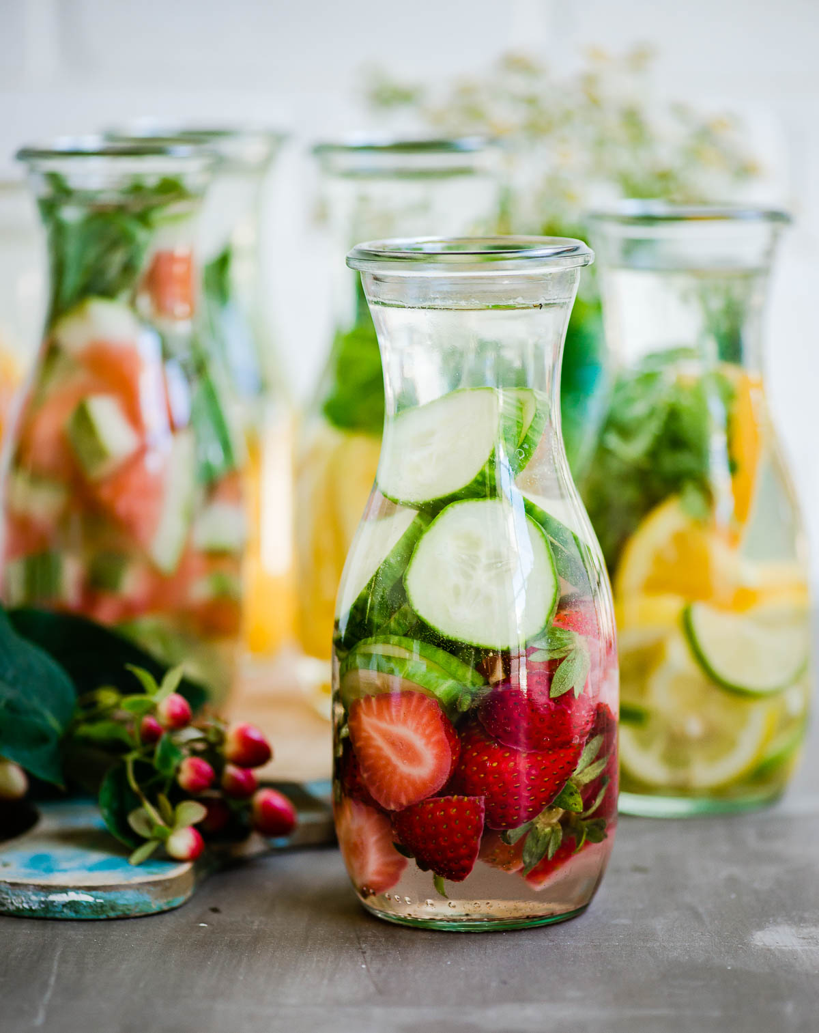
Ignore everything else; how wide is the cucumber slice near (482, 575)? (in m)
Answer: 0.040
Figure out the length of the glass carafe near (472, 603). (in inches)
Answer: 7.3
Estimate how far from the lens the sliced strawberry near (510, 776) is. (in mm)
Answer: 524
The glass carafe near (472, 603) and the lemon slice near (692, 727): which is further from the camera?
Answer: lemon slice
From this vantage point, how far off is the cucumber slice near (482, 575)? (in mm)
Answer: 525
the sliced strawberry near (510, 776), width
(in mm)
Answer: 29
